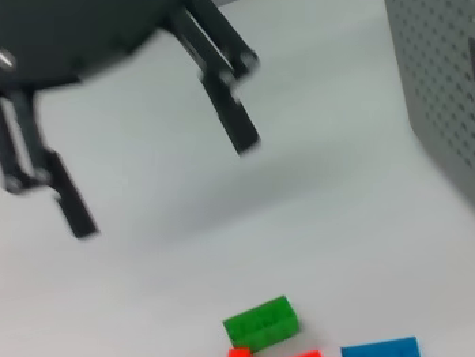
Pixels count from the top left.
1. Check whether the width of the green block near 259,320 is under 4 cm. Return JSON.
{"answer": true}
